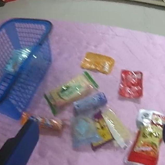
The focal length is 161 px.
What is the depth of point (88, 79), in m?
0.414
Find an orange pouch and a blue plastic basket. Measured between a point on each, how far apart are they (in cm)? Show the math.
Orange pouch: at (97, 62), depth ≈ 45.2 cm
Blue plastic basket: at (37, 25), depth ≈ 39.1 cm
Difference across the image ≈ 19.0 cm
Depth difference = 45.2 − 39.1 = 6.1 cm
Straight-line distance = √(difference across the image² + depth difference²) = √(19.0² + 6.1²) = 20.0 cm
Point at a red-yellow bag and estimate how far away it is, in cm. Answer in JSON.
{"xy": [148, 142], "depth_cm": 30.7}
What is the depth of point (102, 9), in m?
1.435
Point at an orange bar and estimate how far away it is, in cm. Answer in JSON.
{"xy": [45, 123], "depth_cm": 32.3}
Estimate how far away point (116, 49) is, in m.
0.494
